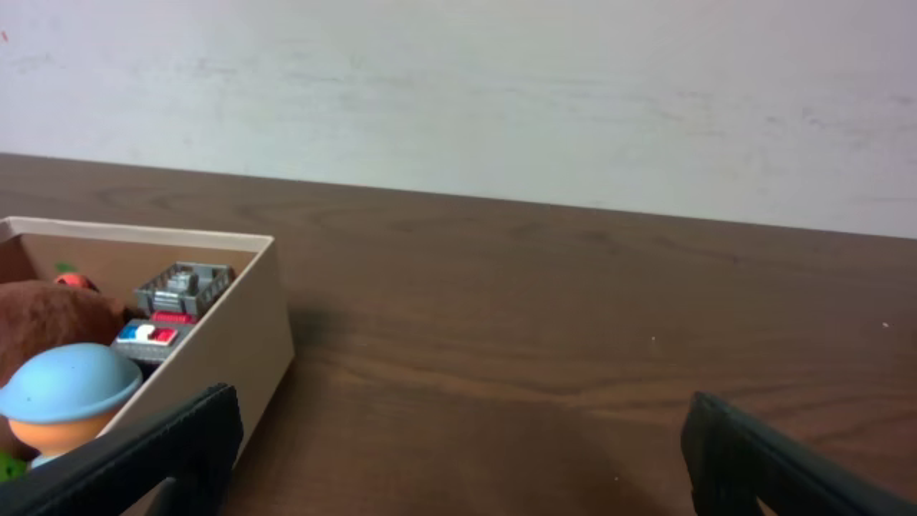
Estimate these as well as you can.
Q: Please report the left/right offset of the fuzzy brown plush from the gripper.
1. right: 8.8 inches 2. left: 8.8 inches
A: 2.
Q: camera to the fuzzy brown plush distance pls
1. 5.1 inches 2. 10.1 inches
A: 2.
